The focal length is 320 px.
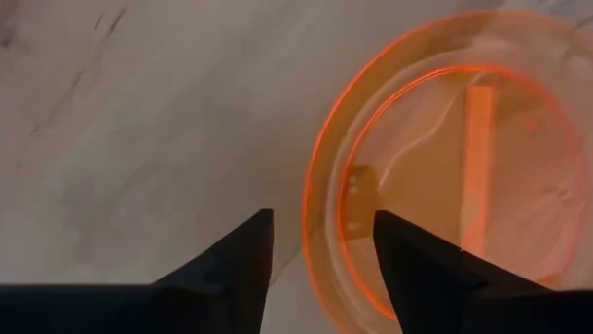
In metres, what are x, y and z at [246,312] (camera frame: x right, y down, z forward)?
(-0.011, 0.033, 0.071)

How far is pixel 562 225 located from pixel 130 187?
19.0 centimetres

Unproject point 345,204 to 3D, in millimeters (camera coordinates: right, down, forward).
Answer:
(20, 15, 129)

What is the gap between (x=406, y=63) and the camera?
0.412 feet

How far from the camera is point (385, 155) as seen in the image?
0.130m

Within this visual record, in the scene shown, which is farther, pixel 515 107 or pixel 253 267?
pixel 515 107

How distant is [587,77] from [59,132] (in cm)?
21.9

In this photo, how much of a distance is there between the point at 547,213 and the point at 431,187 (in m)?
0.061

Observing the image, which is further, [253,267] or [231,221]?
[231,221]

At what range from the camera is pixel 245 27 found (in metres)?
0.118

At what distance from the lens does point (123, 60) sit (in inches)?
4.43

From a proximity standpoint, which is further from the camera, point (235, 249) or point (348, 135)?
point (348, 135)

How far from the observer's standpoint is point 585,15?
0.139 metres

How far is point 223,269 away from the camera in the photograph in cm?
6.4

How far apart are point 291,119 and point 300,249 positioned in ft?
0.173

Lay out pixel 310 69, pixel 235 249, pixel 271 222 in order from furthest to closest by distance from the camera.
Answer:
pixel 310 69 > pixel 271 222 > pixel 235 249

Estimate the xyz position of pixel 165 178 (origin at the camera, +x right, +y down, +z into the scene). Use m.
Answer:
(-0.049, 0.004, 0.118)

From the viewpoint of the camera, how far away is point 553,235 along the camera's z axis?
146mm

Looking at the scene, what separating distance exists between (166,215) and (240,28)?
0.248ft

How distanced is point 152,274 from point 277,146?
0.225ft

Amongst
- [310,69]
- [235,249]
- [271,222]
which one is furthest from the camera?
[310,69]

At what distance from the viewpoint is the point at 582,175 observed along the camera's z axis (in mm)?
144

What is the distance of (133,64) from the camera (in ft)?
0.371
